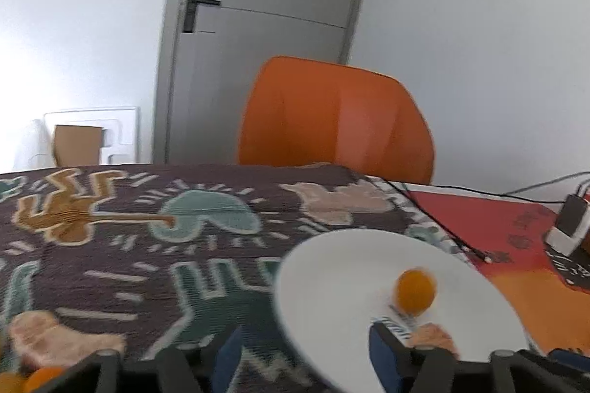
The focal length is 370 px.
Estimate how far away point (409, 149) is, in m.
0.823
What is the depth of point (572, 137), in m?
0.691
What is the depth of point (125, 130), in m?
1.437
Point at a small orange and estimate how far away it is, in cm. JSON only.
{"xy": [413, 294], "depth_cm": 28.4}
